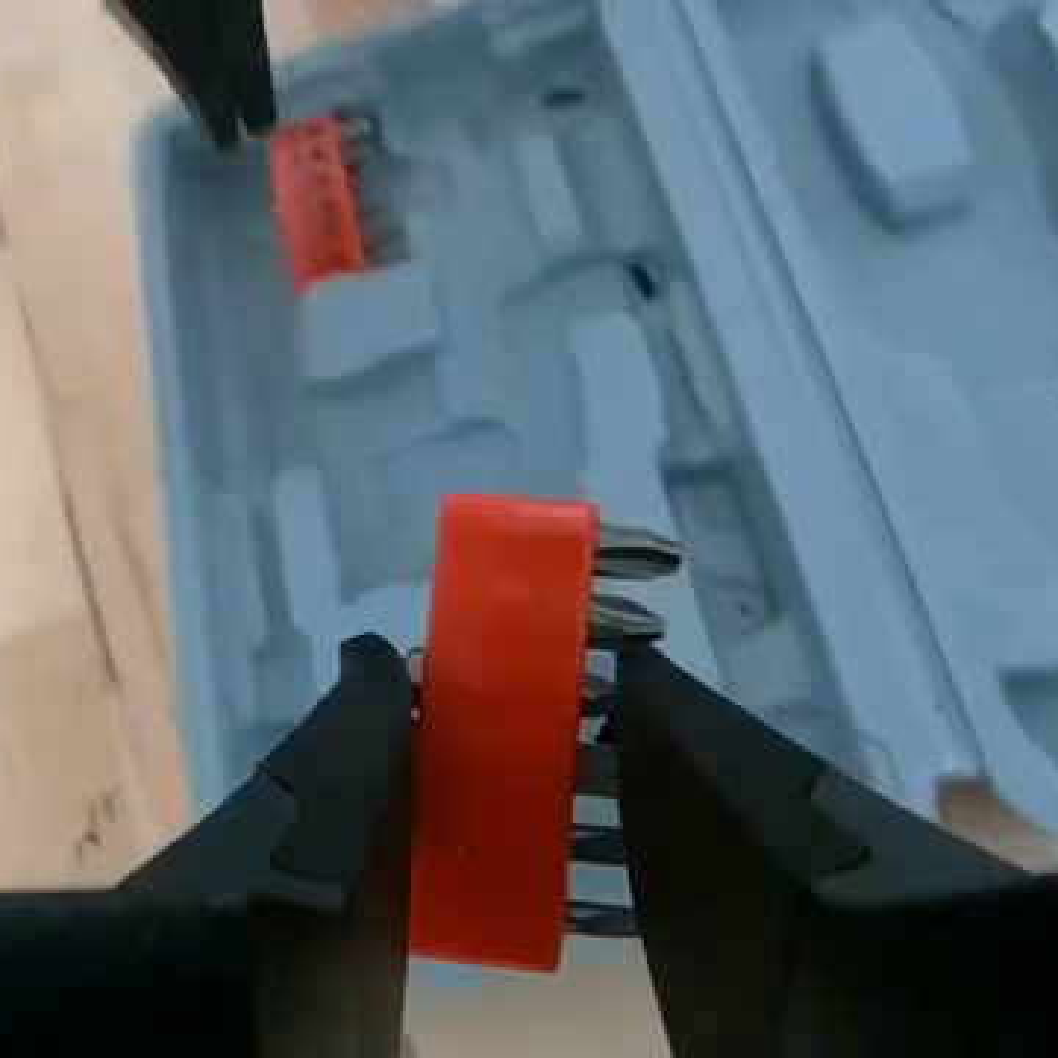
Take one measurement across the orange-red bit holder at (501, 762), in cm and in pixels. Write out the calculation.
Actual size ≈ 4.8 cm
Opposite edges: (481, 963), (518, 498)
Size in the image = √((518 − 481)² + (963 − 498)²) = 466 px
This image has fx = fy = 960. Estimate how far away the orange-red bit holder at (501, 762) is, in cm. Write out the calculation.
Depth = focal length × actual size / size in the image = 960 × 4.8 / 466 = 9.9 cm
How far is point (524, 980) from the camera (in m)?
0.17
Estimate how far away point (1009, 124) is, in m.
0.20
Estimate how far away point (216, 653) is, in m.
0.18
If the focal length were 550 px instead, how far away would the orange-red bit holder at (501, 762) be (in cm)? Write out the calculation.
Depth = focal length × actual size / size in the image = 550 × 4.8 / 466 = 5.7 cm
